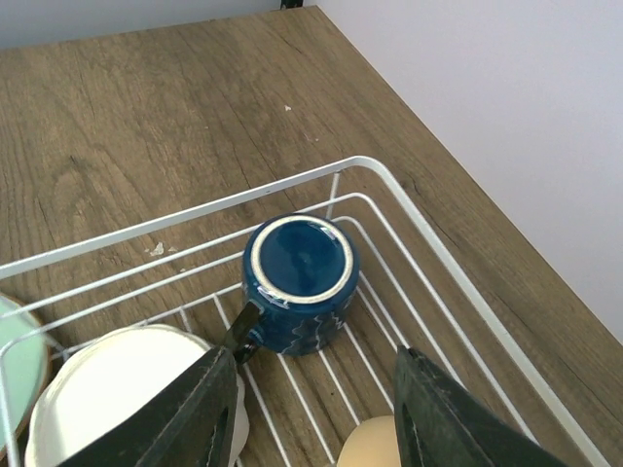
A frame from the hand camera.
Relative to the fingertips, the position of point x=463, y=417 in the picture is lower.
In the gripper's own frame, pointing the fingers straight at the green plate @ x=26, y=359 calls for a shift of 22.4 cm left and 14.2 cm down.
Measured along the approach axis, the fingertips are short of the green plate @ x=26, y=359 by 14.9 cm.
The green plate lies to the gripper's left.
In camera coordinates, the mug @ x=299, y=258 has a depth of 26.6 cm.
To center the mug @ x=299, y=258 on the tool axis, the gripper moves 1.1 cm left and 5.7 cm down.
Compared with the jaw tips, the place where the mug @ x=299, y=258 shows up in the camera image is higher.
